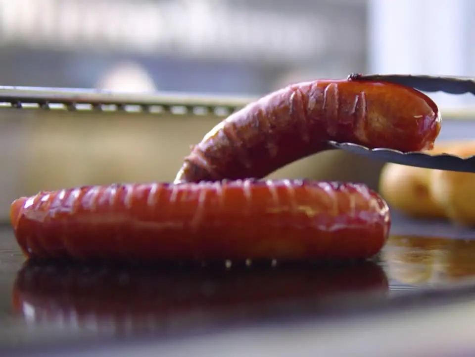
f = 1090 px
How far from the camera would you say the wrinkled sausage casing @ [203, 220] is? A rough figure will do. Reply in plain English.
The wrinkled sausage casing @ [203, 220] is at a depth of 15 inches.

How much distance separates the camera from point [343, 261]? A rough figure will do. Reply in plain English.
Point [343, 261] sits 16 inches from the camera.

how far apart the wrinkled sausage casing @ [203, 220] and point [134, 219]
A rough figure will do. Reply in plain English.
The real-world distance between the wrinkled sausage casing @ [203, 220] and point [134, 219] is approximately 1 inch.

